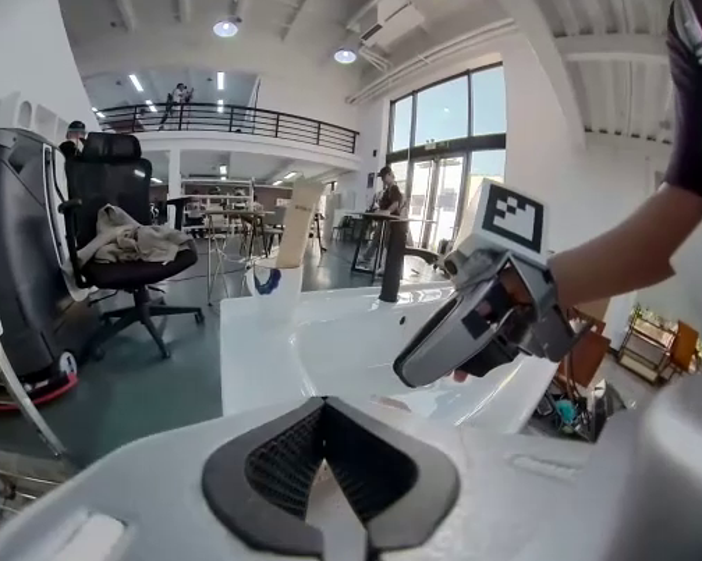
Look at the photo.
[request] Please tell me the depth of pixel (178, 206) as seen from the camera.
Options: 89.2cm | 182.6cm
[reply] 89.2cm
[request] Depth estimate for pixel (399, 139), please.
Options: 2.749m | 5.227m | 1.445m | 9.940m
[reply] 5.227m
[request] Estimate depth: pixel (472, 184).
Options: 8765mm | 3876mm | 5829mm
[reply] 3876mm
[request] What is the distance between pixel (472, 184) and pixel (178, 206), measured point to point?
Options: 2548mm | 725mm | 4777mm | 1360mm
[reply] 4777mm
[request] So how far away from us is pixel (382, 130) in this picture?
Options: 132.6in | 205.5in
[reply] 205.5in
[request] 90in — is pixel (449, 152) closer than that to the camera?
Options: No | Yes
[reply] No
